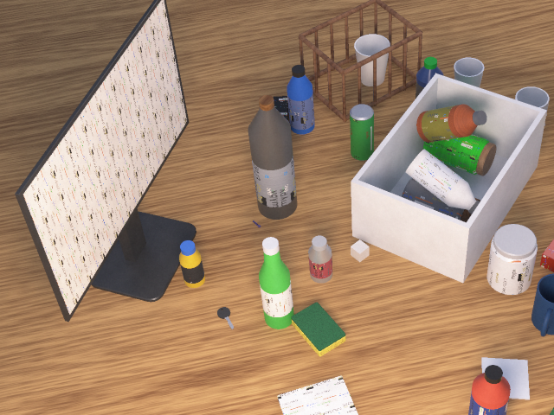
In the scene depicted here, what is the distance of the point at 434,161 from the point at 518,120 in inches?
10.25

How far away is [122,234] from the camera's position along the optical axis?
2040 millimetres

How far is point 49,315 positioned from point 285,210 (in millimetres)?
544

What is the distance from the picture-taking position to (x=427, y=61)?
2.27 meters

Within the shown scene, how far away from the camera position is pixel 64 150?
1.69m

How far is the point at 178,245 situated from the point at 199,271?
0.394 ft

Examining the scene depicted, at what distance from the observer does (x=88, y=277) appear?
188.3 cm

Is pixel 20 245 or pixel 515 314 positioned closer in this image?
pixel 515 314

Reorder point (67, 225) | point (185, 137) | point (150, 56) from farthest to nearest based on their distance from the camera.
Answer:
point (185, 137)
point (150, 56)
point (67, 225)

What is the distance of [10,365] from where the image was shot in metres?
1.96

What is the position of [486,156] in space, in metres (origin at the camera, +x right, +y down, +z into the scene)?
(0.457, -0.110, 2.149)

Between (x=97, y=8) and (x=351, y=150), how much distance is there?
0.93 metres

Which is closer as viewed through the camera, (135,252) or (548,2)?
(135,252)

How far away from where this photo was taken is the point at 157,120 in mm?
2028

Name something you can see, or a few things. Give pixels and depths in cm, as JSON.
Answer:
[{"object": "sponge", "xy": [318, 328], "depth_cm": 193.2}]

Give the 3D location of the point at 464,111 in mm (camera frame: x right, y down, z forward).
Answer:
(392, -202, 2064)

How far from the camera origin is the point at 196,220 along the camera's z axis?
7.161 feet

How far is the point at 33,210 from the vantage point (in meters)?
1.64
